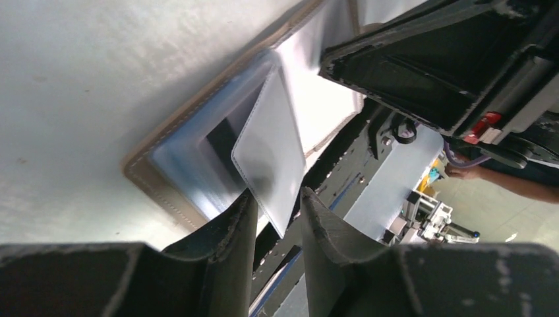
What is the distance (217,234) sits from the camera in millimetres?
84

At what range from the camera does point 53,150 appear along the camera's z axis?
0.09 meters

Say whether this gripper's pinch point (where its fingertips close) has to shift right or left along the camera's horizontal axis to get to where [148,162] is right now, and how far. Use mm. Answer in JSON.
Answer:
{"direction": "left", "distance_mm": 53}

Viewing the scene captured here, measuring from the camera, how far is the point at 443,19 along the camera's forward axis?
13.2 centimetres

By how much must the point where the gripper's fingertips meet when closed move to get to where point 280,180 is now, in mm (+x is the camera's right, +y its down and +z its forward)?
(1, -6, 16)

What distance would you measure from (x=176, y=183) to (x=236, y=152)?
0.103 feet

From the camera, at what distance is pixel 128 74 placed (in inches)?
3.86

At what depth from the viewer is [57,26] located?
0.257ft

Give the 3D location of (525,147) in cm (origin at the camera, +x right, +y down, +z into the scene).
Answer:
(22.0, -1.1, 25.1)

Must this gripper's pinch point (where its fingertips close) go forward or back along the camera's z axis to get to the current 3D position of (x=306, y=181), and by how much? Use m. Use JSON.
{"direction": "forward", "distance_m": 0.110}

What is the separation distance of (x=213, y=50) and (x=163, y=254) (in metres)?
0.10

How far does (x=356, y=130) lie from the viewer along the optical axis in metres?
0.28

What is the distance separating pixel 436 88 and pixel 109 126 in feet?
0.53

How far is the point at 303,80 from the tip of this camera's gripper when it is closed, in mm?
67

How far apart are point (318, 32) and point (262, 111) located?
0.06 m

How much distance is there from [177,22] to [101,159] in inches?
2.28

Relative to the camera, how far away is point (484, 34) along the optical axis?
13.7 cm

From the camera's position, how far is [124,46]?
93 mm

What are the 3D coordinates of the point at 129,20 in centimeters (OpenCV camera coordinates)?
(-4.9, -4.5, 9.1)

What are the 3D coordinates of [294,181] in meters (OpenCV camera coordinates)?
(0.009, 0.014, 0.187)

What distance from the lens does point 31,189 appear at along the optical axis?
0.09 meters

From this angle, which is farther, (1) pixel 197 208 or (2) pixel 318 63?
(2) pixel 318 63

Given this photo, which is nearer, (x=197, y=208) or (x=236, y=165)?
(x=236, y=165)

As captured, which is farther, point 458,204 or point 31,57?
point 458,204

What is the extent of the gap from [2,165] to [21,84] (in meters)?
0.03

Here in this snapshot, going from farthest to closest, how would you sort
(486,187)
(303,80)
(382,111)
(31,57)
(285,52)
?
1. (486,187)
2. (382,111)
3. (303,80)
4. (285,52)
5. (31,57)

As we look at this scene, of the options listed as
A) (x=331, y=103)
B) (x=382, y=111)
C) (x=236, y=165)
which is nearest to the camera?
(x=236, y=165)
